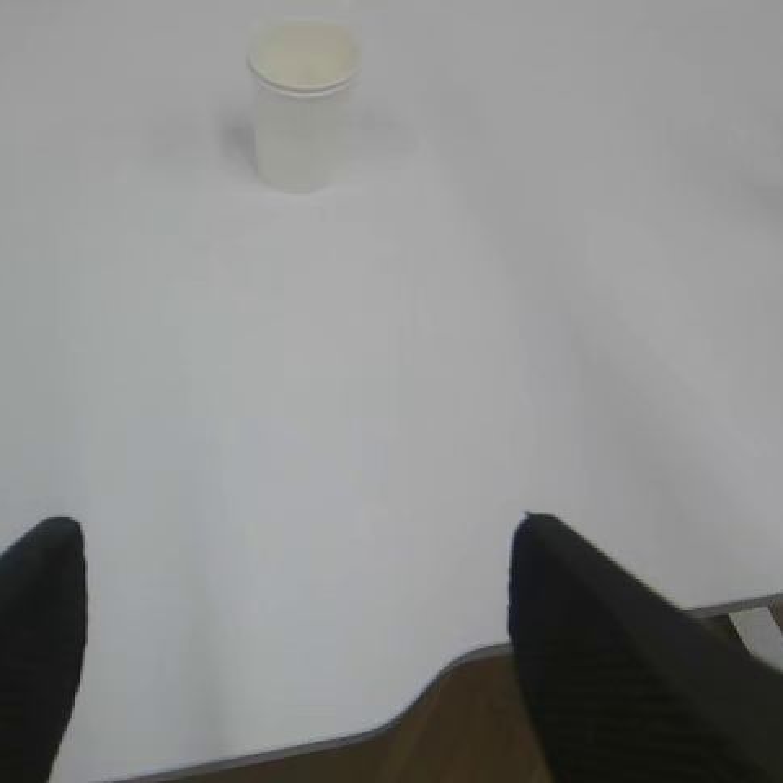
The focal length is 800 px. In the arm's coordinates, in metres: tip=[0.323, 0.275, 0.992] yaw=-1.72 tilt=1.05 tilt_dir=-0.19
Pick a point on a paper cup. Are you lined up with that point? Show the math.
Paper cup: at (300, 101)
Where the gripper would land, going straight down: below the image
Gap right in the image ≈ 0.016 m
Gap up in the image ≈ 0.371 m
Image right, in the arm's axes = (cos(yaw), sin(yaw)) = (cos(-1.72), sin(-1.72)) = (-0.149, -0.989)
Image up, in the arm's axes = (-sin(yaw), cos(yaw)) = (0.989, -0.149)
Move = gap right · image right + gap up · image up = 0.016 · (-0.149, -0.989) + 0.371 · (0.989, -0.149) = (0.365, -0.071) m
Goal = tip + move = (0.323, 0.275) + (0.365, -0.071) = (0.688, 0.204) m
Length of the move = √(0.365² + (-0.071)²) = 0.372 m
Lined up (within 0.02 m)? 0.372 ≥ 0.02, so no
